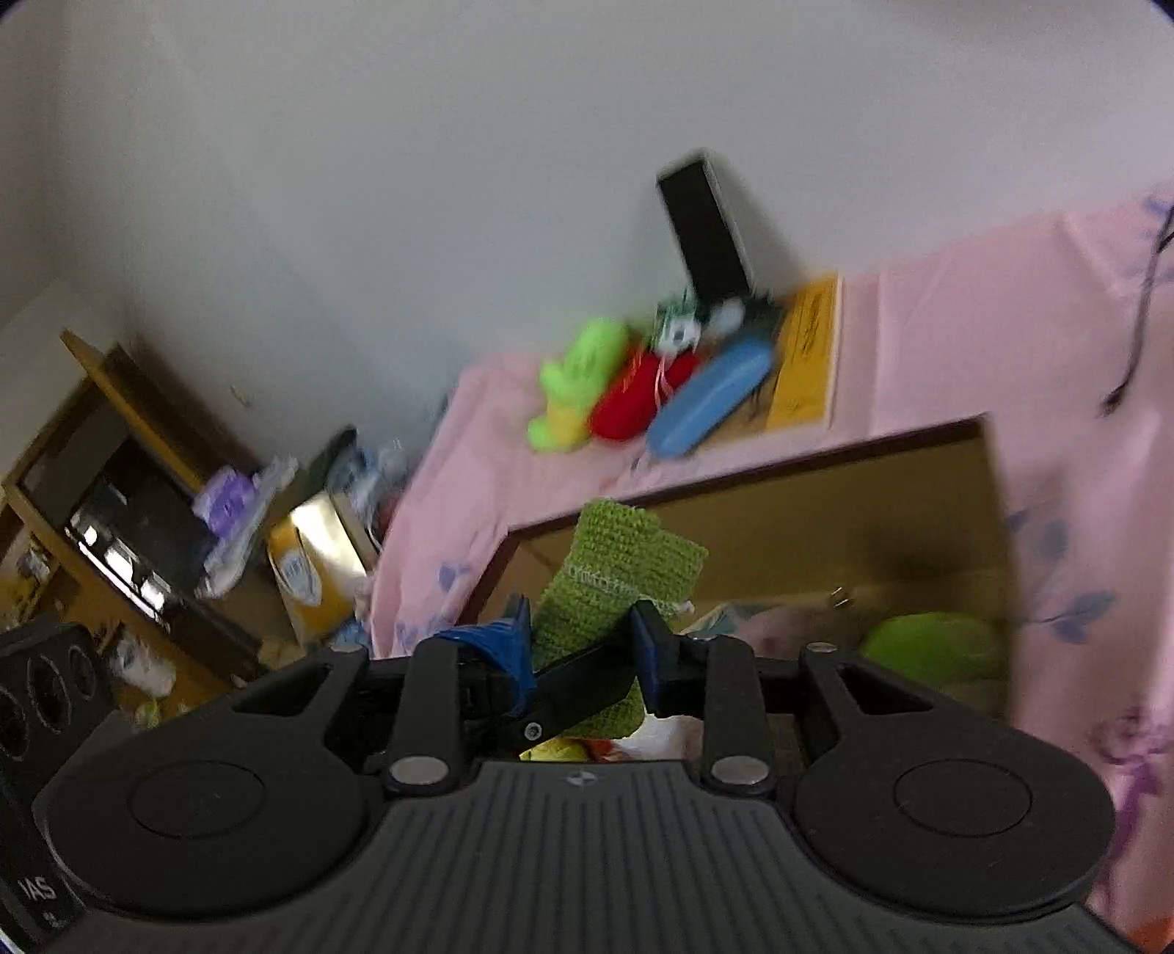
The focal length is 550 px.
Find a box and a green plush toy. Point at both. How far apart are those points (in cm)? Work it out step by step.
Box: pixel (894, 521), depth ≈ 24.2 cm
Green plush toy: pixel (572, 382), depth ≈ 62.4 cm
Difference in the image plane ≈ 21.3 cm
Depth difference = 62.4 - 24.2 = 38.2 cm
Distance = √(difference in the image plane² + depth difference²) = √(21.3² + 38.2²) = 43.7 cm
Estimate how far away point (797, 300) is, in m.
0.555
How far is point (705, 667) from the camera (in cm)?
9.4
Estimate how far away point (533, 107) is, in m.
0.522
